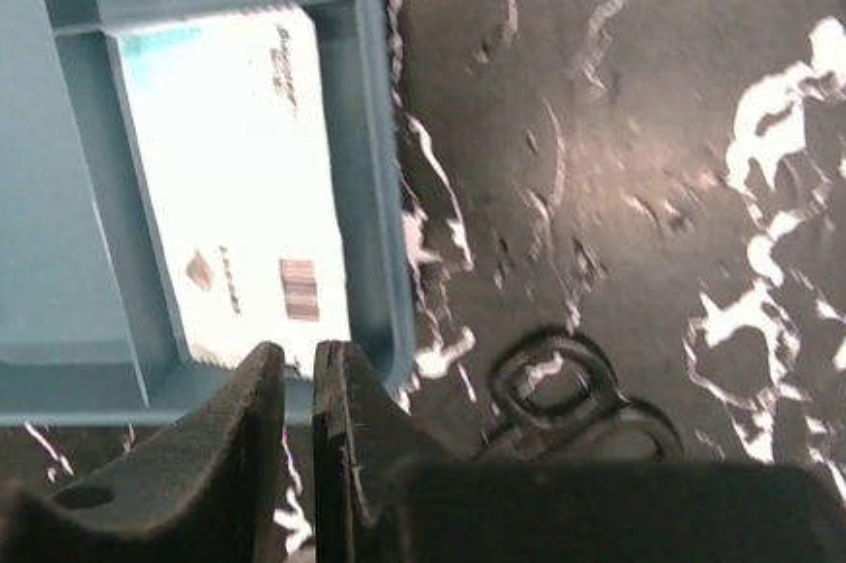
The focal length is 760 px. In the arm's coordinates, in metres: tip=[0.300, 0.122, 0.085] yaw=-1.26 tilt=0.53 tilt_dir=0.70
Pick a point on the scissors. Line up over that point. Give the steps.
Scissors: pixel (595, 416)
Spot straight below the gripper: (357, 235)
Offset right in the image ≈ 0.072 m
Offset up in the image ≈ -0.051 m
Image right, in the arm's axes = (cos(yaw), sin(yaw)) = (cos(-1.26), sin(-1.26)) = (0.306, -0.952)
Image up, in the arm's axes = (-sin(yaw), cos(yaw)) = (0.952, 0.306)
Move = offset right · image right + offset up · image up = 0.072 · (0.306, -0.952) + (-0.051) · (0.952, 0.306) = (-0.027, -0.084) m
Goal = tip + move = (0.300, 0.122) + (-0.027, -0.084) = (0.273, 0.038) m
Length of the move = √((-0.027)² + (-0.084)²) = 0.088 m
Lined up before moving (within 0.02 m)? 0.088 ≥ 0.02, so no
